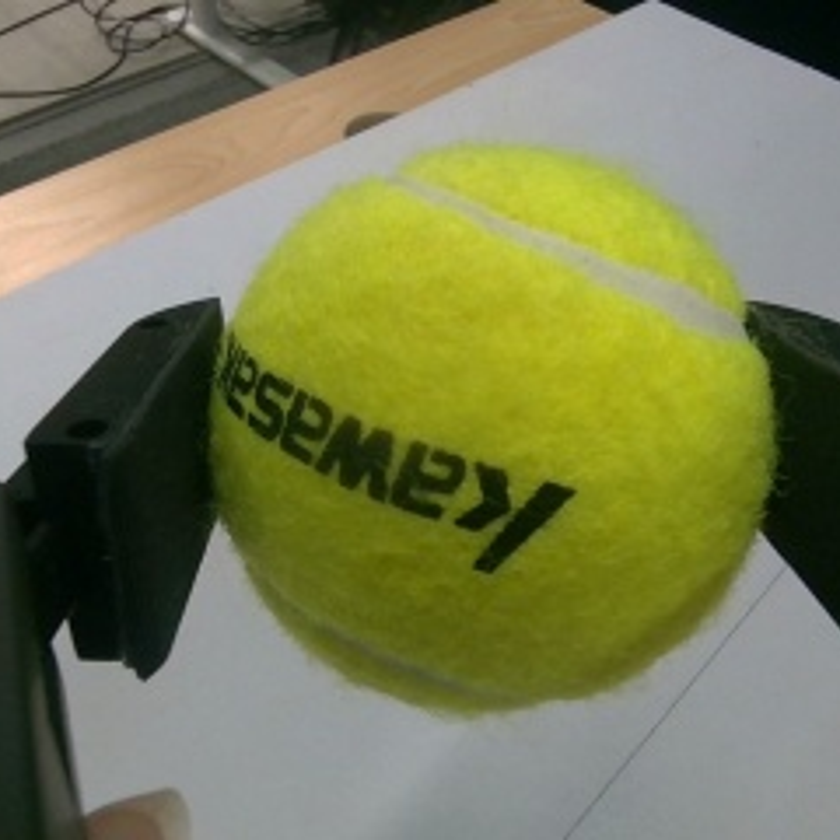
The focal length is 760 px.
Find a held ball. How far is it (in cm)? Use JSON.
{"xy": [484, 428], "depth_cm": 7.9}
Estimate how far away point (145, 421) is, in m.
0.08
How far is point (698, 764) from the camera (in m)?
0.22
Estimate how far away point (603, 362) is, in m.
0.08
